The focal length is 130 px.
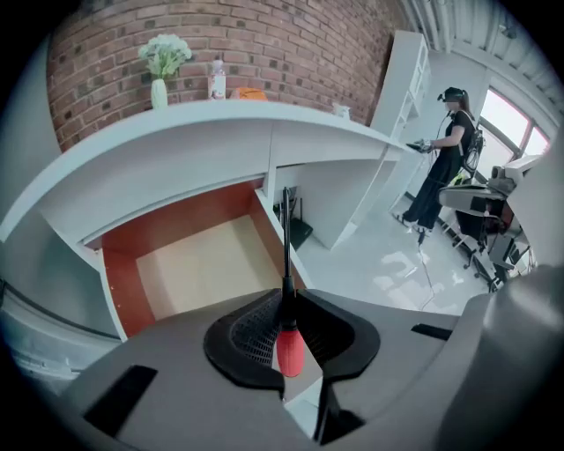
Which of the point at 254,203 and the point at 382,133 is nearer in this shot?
the point at 254,203

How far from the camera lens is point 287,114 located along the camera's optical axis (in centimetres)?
9.0

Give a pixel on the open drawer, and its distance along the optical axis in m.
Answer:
[197,263], 0.218 m

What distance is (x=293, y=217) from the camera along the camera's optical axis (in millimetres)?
1090

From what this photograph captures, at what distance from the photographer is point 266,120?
12.4cm

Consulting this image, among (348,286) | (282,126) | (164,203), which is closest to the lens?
(164,203)

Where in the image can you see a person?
(446,158)

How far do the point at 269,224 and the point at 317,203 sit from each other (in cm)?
67.6

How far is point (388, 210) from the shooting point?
4.057ft

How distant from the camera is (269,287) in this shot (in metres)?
0.244

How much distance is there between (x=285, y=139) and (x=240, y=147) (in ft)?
0.211

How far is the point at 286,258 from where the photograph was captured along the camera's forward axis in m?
0.105

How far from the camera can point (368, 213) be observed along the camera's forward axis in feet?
4.251

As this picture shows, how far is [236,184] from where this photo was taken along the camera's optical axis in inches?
6.79

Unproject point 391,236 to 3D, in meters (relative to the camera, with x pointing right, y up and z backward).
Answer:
(1.056, -0.127, -1.148)

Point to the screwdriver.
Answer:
(289, 348)

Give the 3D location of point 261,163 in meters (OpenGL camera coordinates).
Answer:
(-0.035, 0.080, -0.165)

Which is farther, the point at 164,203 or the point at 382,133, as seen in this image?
the point at 382,133

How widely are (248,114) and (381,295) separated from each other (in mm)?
1132

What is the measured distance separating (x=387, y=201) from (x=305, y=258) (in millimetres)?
1101
